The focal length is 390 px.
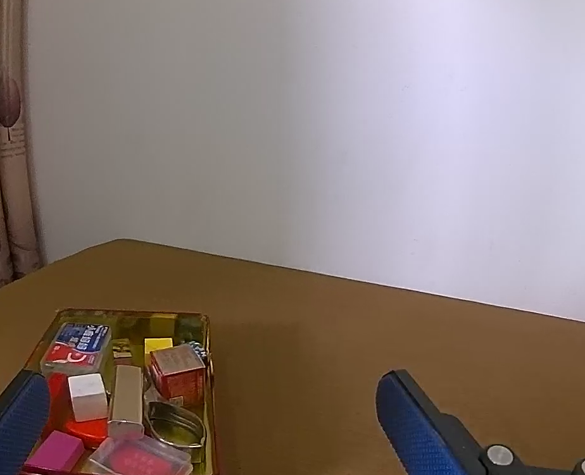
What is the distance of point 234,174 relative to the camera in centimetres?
71.6

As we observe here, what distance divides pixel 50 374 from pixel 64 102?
0.76m

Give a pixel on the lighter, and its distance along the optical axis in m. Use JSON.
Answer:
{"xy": [128, 400], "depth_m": 0.298}

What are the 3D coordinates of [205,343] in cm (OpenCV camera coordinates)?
(-9.6, 11.9, 41.7)

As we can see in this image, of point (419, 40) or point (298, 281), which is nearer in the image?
point (419, 40)

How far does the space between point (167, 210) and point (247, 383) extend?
0.48m

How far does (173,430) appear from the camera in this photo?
30.1 centimetres

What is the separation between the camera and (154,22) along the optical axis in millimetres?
672

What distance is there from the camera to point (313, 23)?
592 millimetres

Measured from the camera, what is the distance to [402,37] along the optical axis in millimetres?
556

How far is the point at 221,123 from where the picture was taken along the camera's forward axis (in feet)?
2.28

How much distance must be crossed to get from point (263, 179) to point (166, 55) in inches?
12.69

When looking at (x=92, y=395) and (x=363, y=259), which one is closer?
(x=92, y=395)

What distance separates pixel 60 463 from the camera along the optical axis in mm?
233

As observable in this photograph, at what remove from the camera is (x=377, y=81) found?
23.29 inches

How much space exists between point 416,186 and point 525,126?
22.1cm

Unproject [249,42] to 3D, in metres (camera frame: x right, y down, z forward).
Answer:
(-0.062, -0.354, 0.635)
